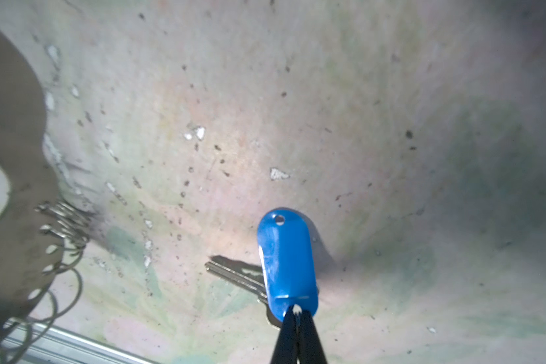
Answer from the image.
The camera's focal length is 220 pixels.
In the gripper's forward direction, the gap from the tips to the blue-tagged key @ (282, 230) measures 11mm.
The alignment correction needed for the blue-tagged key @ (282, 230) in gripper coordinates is 4mm left and 36mm up.
